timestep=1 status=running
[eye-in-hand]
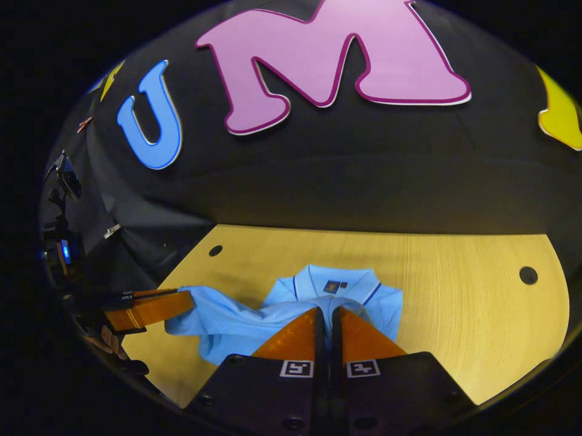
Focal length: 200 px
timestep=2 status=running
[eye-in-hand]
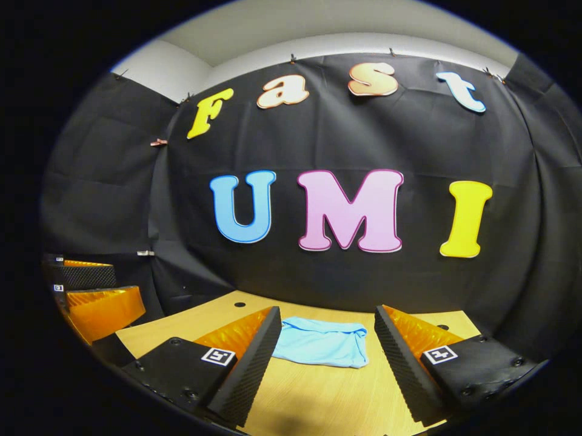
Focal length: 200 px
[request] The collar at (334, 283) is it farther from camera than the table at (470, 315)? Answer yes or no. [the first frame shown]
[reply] yes
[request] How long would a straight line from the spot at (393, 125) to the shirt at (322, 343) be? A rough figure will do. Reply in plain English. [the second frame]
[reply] The distance is about 868 mm.
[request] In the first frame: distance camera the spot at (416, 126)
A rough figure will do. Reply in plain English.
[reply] It's 182 mm away.
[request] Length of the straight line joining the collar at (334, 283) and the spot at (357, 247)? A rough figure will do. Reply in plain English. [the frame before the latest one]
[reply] I get 119 mm.
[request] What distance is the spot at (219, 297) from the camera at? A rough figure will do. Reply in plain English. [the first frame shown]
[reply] Looks like 188 mm.
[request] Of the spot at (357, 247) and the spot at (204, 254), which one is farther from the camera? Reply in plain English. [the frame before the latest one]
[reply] The spot at (204, 254).
